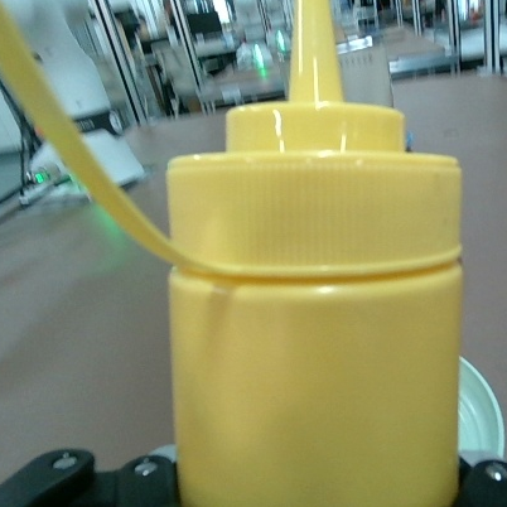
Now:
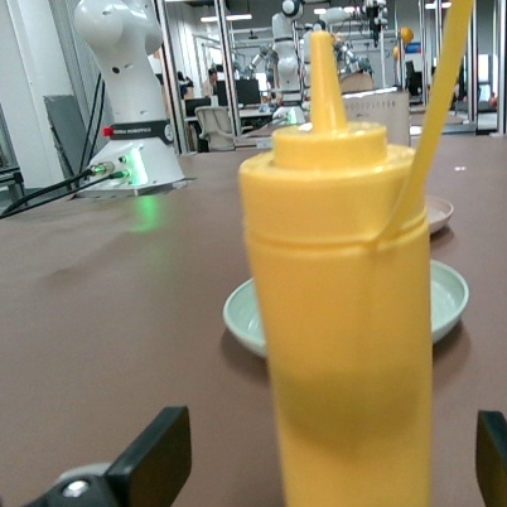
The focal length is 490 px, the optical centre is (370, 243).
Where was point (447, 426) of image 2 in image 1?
out of view
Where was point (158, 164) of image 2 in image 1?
[109, 160]
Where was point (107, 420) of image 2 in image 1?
out of view
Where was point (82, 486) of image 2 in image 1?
on the gripper
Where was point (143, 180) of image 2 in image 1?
hidden
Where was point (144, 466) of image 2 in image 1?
on the gripper
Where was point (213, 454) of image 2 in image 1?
out of view
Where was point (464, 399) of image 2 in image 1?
out of view
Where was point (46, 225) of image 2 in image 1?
out of view
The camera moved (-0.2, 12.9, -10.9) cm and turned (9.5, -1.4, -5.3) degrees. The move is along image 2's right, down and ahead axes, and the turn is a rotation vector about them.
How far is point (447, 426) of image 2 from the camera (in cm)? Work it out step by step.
In image 1: out of view, so can't triangulate
Depth by eye ≈ 27.7 cm
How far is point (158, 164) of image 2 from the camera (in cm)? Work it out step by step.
In image 1: (109, 160)
Lens distortion: small
Corrected for the turn = (109, 160) rotated by (-9.5, 1.4, 5.3) degrees = (133, 220)
Disparity in y = 220 - 164 = 56 px
Pixels from centre = 220 - 243 = -23 px
Depth = (focal length · move down - pixels from centre · move ahead) / disparity = (490 · 12.9 - (-23) · (-10.9)) / 56 = (6321 - 250.7) / 56 = 6070.3 / 56 = 108.4 cm
